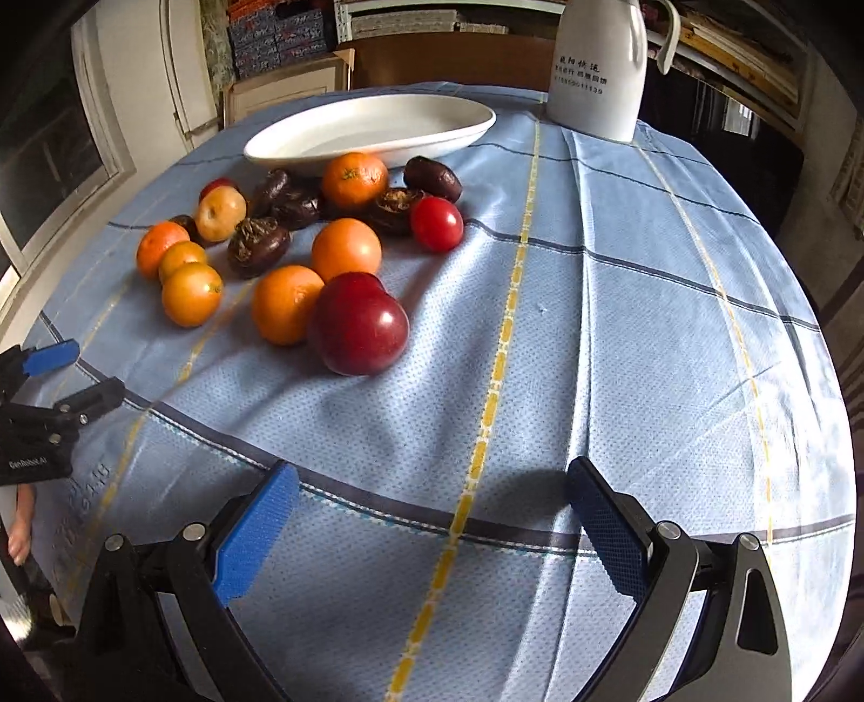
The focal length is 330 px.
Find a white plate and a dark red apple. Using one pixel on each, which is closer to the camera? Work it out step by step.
White plate: at (394, 127), depth: about 31.3 cm
Dark red apple: at (358, 330), depth: about 11.6 cm
Depths: 11.6 < 31.3
Answer: dark red apple
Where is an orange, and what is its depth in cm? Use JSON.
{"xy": [286, 293], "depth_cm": 12.8}
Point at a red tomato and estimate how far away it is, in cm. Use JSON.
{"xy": [436, 220], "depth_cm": 16.7}
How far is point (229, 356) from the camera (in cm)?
14.4
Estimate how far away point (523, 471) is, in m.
0.11
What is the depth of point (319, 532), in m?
0.10
